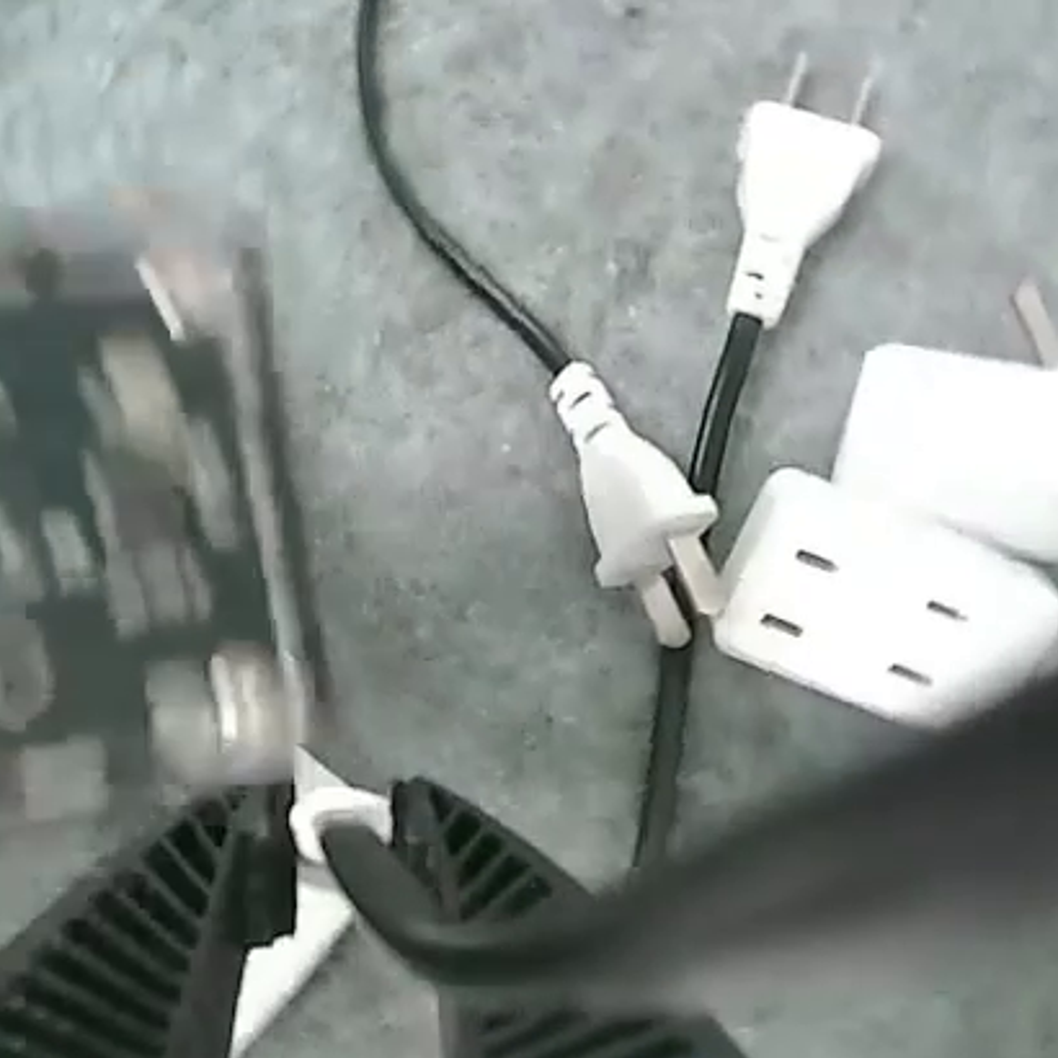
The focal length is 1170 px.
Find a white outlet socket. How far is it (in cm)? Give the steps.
Pixel: (888, 602)
Edge pixels: (849, 702), (921, 523)
Size in the image = √((921 - 849)² + (702 - 523)²) = 193 px
Real size ≈ 3.2 cm
Depth = focal length × real size / size in the image = 1170 × 3.2 / 193 = 19.4 cm
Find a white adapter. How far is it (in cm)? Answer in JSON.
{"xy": [1018, 439], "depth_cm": 18.7}
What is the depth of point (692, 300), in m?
0.217
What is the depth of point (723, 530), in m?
0.212
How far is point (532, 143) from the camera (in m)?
0.224
